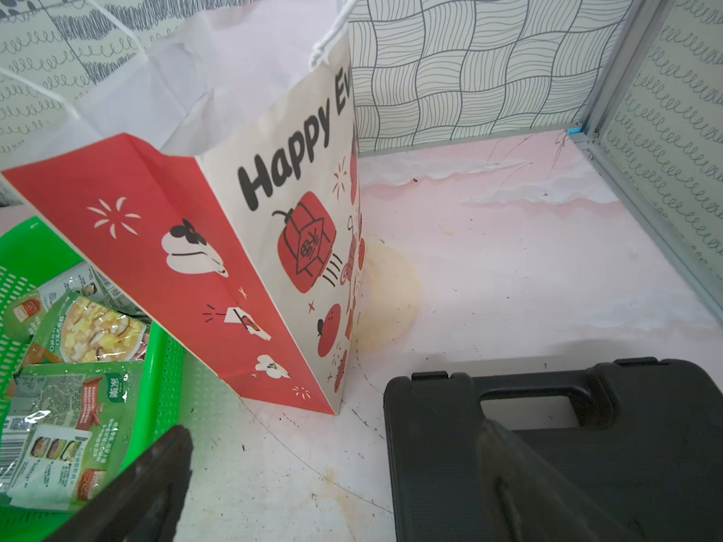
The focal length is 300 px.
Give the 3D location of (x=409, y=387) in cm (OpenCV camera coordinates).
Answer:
(3.6, 8.6, 24.8)

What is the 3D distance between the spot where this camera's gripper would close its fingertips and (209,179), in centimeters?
9.0

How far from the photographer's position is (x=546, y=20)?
1.458 ft

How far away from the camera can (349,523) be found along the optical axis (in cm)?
25.2

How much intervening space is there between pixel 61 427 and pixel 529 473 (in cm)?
41.8

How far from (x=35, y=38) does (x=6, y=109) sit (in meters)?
0.161

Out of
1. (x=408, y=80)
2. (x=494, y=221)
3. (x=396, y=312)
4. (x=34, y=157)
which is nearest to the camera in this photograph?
(x=34, y=157)

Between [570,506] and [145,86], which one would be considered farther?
[145,86]

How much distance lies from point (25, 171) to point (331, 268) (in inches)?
6.16

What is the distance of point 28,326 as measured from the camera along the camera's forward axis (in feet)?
1.036

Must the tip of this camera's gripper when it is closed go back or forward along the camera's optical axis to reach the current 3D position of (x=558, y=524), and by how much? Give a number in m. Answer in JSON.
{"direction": "back", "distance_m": 0.027}

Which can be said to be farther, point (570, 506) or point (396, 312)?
point (396, 312)

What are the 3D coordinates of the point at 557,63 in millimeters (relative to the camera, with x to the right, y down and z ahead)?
(294, -294, 490)

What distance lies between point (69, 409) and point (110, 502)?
353 millimetres

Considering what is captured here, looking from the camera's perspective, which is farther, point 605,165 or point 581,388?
point 605,165

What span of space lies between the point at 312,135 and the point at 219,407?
286 millimetres

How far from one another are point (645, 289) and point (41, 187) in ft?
1.635

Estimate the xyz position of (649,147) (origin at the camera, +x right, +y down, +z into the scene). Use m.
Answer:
(0.409, -0.166, 0.478)

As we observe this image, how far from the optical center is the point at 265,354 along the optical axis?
25.5 cm

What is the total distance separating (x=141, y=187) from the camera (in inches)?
5.15

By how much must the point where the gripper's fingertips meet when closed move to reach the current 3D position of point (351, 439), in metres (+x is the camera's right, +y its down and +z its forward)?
(-0.001, 0.098, 0.191)

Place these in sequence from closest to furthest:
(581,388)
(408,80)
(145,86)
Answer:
(145,86), (581,388), (408,80)

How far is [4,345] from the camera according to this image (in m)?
0.317

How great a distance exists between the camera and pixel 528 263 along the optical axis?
38.3cm

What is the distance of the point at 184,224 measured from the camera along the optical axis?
15.0 centimetres

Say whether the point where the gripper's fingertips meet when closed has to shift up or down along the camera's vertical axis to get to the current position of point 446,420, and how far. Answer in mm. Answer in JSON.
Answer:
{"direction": "down", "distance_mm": 53}

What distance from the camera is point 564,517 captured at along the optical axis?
6.7cm
